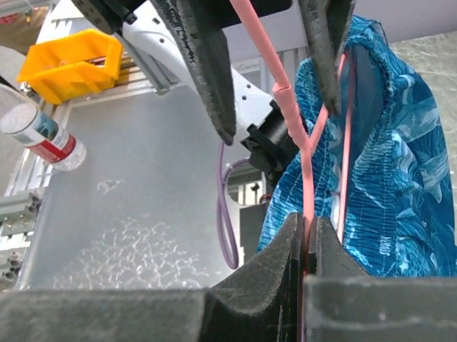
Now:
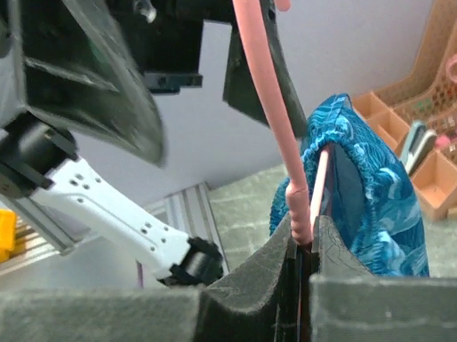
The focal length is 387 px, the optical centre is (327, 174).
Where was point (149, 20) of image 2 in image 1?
out of view
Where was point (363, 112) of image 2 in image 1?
out of view
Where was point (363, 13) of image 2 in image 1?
out of view
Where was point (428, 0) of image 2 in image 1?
out of view
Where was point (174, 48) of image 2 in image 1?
out of view
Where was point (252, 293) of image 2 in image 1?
on the gripper
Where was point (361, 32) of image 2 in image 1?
out of view
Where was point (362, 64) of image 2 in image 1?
out of view
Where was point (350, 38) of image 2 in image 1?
out of view
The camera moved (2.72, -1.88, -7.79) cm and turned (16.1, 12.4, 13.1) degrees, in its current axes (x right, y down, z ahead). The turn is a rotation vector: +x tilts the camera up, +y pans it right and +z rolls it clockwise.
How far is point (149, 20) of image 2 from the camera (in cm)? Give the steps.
In image 1: out of view, so can't triangulate
Depth ≈ 21.7 cm
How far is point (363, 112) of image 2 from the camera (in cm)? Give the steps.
In image 1: out of view, so can't triangulate
Depth ≈ 90.4 cm
